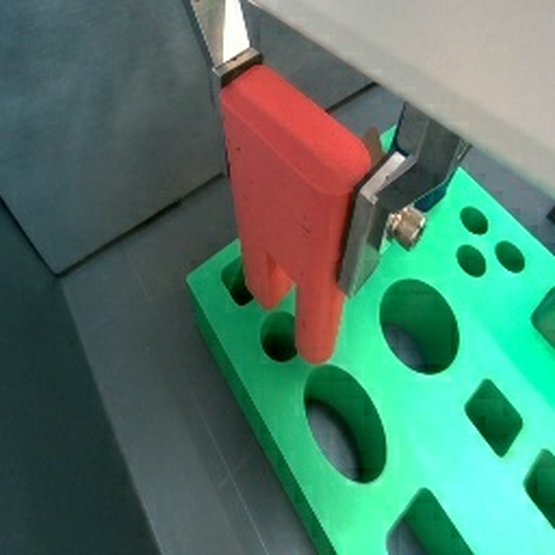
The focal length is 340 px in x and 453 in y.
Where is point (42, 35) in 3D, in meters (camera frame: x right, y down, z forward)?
(-0.167, -0.134, 0.246)

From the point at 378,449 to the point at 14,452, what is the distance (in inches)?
7.33

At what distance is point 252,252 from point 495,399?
0.547 ft

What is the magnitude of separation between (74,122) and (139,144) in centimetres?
4.9

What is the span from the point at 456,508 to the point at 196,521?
5.90 inches

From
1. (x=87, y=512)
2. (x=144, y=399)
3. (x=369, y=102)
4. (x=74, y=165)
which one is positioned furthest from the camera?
(x=369, y=102)

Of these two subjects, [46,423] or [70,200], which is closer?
[46,423]

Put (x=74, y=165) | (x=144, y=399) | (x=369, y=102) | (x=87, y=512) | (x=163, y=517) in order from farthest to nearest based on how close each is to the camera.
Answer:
(x=369, y=102) > (x=74, y=165) > (x=144, y=399) > (x=163, y=517) > (x=87, y=512)

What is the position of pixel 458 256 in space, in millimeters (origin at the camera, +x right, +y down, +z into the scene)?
(143, -13, 257)

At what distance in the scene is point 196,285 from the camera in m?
0.225

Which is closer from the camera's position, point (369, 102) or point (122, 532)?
point (122, 532)

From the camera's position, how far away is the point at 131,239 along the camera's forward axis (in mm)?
298

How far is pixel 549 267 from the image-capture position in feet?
0.806

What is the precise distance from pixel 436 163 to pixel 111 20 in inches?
10.90

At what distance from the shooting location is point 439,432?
192mm

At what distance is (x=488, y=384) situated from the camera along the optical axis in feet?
0.688

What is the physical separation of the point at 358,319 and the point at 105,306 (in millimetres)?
196

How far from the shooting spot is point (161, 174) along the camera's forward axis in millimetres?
302

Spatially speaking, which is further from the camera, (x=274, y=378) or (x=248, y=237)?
(x=274, y=378)

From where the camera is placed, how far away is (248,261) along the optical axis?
189 mm

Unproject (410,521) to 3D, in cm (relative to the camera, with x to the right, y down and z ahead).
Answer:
(8.7, 11.3, 21.0)

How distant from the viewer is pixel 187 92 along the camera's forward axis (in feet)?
0.993

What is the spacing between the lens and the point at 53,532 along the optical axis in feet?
0.484
